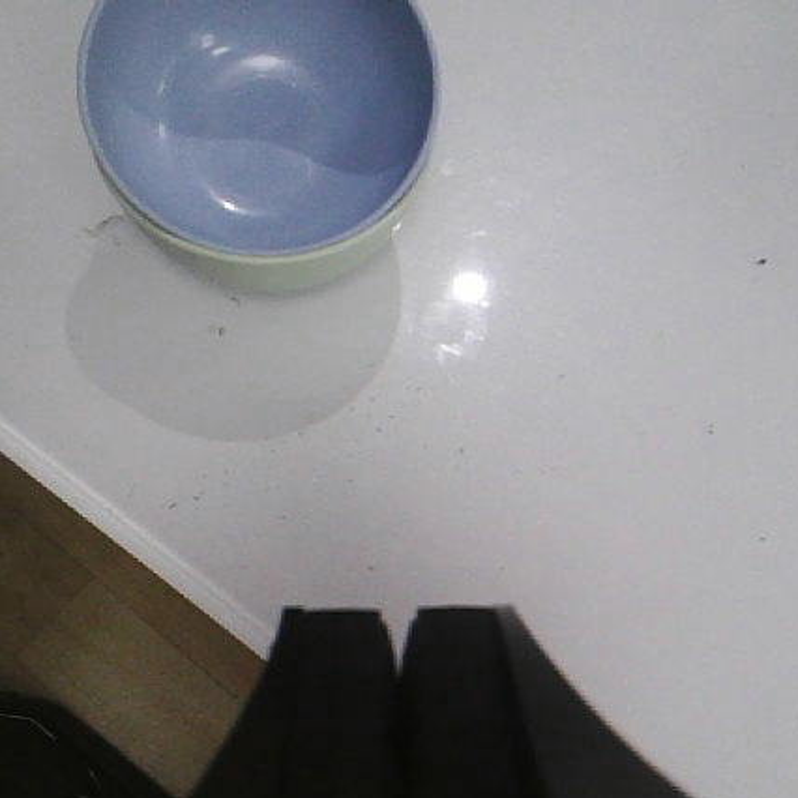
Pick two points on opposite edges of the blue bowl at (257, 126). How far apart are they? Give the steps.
Physical size ≈ 13.1 cm
Edges: (85, 128), (431, 128)
Apparent size = 431 - 85 = 346 px
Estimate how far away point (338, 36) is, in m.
0.397
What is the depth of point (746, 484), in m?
0.376
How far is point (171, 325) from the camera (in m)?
0.391
